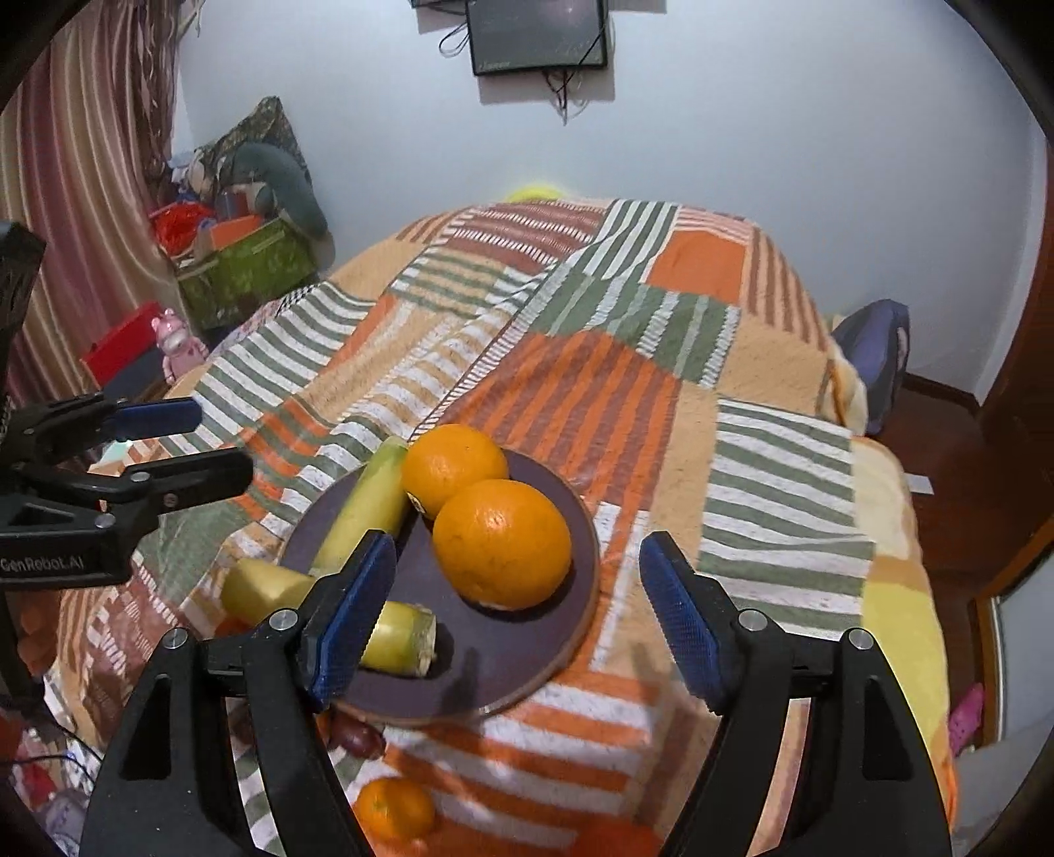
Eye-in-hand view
Poking the green box at (269, 263) so it moves toward the image's vertical centre line: right or left side? left
Using clock directions with 12 straight ahead, is the green box at (269, 263) nearer 9 o'clock or 3 o'clock for someone in front of the camera facing it? 3 o'clock
